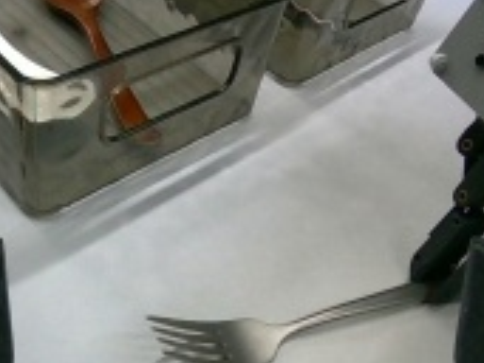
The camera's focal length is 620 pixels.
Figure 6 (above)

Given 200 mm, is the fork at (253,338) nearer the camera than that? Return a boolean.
False
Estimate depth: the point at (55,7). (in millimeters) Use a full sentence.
The distance between the lens and the point at (55,7) is 389 mm.
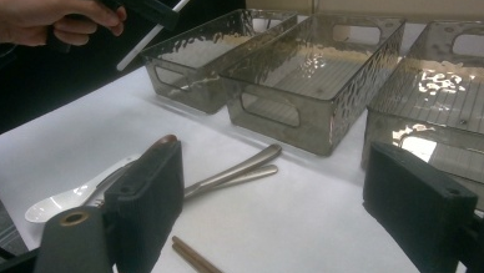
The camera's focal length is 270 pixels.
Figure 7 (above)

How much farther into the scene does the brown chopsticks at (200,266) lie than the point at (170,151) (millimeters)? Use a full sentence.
The depth of the brown chopsticks at (200,266) minus the depth of the point at (170,151) comes out to 136 mm.
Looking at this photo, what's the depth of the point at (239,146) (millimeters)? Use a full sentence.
From the viewpoint of this photo, the point at (239,146) is 345 mm away.
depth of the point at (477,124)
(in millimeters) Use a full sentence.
The point at (477,124) sits 306 mm from the camera.
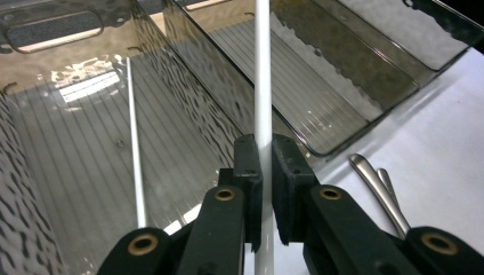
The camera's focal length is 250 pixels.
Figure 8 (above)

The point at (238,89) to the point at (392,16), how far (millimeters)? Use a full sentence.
The distance from the point at (238,89) to the point at (392,16) is 333 mm.
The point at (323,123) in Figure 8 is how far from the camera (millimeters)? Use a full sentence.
The photo places the point at (323,123) in Figure 8 at a depth of 296 mm.
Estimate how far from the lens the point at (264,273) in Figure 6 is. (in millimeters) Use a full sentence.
The distance from the camera to the point at (264,273) in Figure 6 is 282 mm.
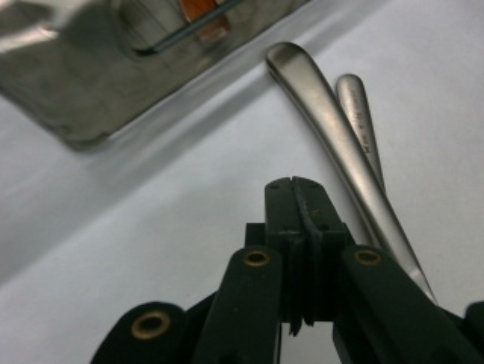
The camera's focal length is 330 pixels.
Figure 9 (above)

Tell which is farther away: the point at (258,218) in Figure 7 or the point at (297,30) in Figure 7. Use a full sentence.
Between the point at (258,218) in Figure 7 and the point at (297,30) in Figure 7, the greater distance from the camera belongs to the point at (297,30) in Figure 7.
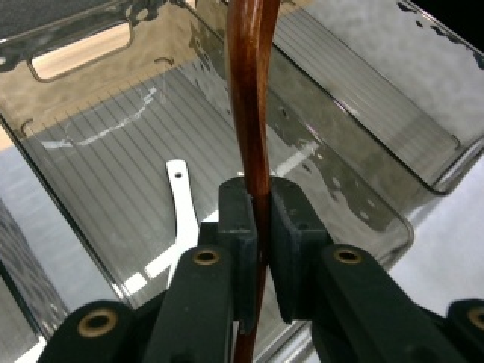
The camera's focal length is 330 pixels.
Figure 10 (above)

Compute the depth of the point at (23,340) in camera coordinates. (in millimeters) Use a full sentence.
The distance from the camera to the point at (23,340) is 199 mm.
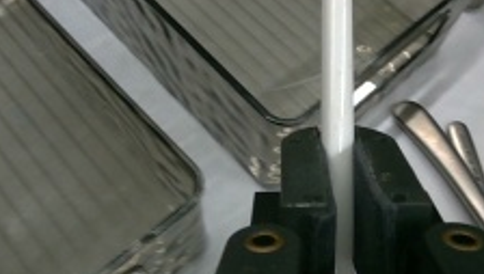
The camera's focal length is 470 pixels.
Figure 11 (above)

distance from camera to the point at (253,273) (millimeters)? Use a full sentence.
Measured from the camera, the point at (253,273) is 65 mm away.
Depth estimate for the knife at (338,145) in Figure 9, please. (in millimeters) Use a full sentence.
The distance between the camera and the knife at (338,145) in Figure 9 comes out to 128 mm.
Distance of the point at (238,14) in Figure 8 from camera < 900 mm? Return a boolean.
True
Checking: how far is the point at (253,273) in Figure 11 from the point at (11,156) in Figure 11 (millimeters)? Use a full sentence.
Measured in 3D, the distance from the point at (253,273) in Figure 11 to the point at (11,156) in Figure 11 is 219 mm.
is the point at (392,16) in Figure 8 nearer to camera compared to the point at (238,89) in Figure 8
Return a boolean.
False
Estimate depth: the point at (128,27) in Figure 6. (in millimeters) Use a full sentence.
The distance between the camera and the point at (128,27) in Figure 6 comes out to 392 mm.
